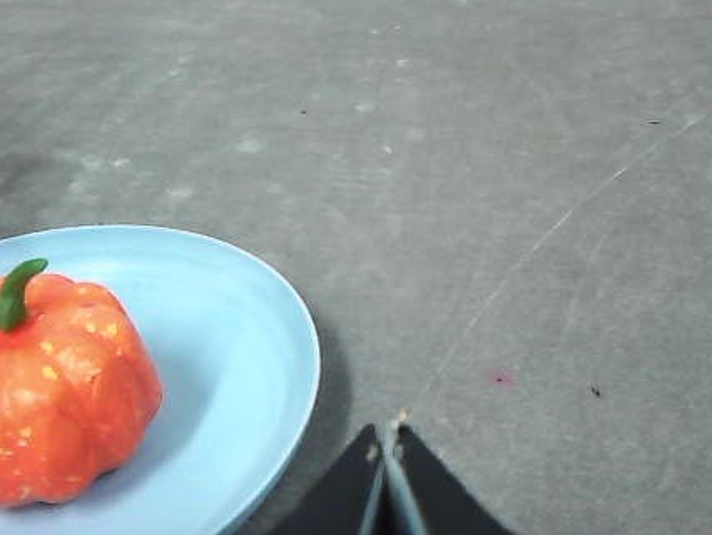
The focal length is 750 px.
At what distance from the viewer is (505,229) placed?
1.238 feet

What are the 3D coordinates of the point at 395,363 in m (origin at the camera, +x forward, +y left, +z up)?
(0.303, -0.016, -0.039)

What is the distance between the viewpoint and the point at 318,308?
33.5cm

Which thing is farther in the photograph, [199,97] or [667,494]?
[199,97]

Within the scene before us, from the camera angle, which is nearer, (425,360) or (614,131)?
(425,360)

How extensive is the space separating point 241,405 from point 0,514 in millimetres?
85

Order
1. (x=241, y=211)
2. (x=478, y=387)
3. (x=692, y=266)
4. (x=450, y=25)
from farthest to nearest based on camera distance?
(x=450, y=25)
(x=241, y=211)
(x=692, y=266)
(x=478, y=387)

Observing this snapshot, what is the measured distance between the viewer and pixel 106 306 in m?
0.249

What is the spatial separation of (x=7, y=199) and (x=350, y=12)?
1.159 ft

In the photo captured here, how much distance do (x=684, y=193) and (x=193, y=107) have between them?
0.310m

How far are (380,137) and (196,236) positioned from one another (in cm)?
16.7

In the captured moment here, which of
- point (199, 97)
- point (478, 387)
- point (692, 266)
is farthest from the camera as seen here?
point (199, 97)

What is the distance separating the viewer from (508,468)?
257 millimetres

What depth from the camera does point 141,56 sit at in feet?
1.932

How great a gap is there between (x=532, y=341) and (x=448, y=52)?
0.331 m

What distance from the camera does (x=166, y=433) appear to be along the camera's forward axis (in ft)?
0.899

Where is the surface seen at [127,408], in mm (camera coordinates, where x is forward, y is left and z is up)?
(242, 72, -45)

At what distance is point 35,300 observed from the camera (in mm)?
251

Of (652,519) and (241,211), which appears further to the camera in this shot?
(241,211)

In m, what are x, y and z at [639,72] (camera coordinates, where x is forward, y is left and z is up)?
(0.532, -0.200, 0.137)

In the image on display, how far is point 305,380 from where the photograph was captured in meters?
0.272

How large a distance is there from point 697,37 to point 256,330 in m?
0.460

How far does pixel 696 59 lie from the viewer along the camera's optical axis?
54.9cm
